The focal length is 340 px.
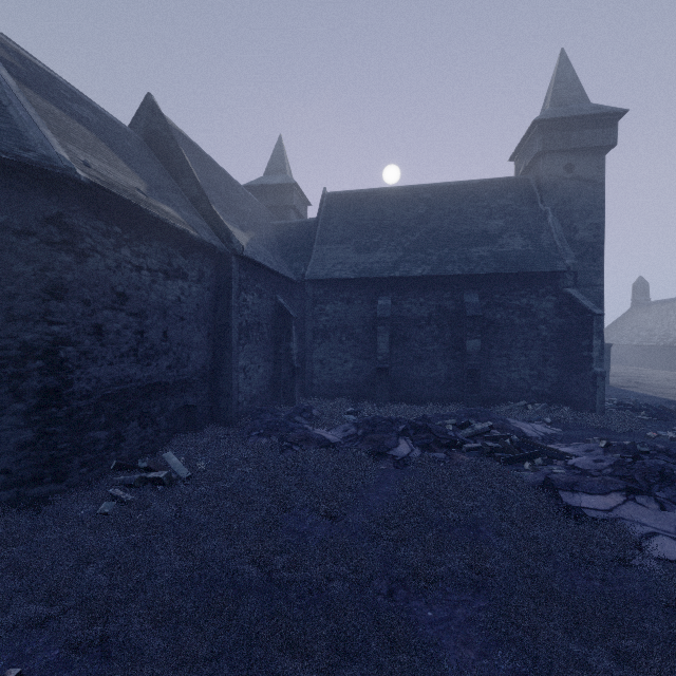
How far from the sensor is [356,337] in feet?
60.1

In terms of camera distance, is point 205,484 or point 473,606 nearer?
point 473,606

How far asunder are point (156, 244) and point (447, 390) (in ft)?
46.9

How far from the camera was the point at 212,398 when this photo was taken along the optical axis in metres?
13.1

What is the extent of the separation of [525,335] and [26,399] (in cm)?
1838

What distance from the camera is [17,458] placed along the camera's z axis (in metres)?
6.77

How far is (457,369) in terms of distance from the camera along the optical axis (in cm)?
1727

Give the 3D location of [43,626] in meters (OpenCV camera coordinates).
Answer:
(-3.59, 3.52, 4.12)

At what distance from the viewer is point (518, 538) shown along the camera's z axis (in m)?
5.61

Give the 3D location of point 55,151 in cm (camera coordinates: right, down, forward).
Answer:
(-592, -390, 708)

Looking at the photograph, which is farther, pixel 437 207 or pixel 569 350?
pixel 437 207

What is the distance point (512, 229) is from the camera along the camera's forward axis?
18078 millimetres

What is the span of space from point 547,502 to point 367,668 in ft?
17.6

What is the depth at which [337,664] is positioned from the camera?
3574 mm

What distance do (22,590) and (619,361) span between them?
60.4 metres

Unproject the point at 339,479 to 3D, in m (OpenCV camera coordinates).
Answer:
(0.04, 3.41, 8.17)

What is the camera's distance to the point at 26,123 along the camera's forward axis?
23.5ft

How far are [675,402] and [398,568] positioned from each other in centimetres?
2336

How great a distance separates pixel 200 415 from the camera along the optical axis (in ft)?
40.2

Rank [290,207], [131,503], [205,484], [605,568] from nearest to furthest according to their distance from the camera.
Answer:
[605,568] < [131,503] < [205,484] < [290,207]

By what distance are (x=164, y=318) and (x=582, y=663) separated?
11088mm

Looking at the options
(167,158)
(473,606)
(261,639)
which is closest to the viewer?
(261,639)
